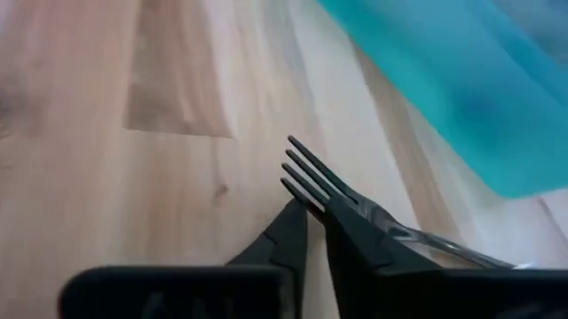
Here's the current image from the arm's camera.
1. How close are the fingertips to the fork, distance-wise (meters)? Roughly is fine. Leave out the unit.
0.01
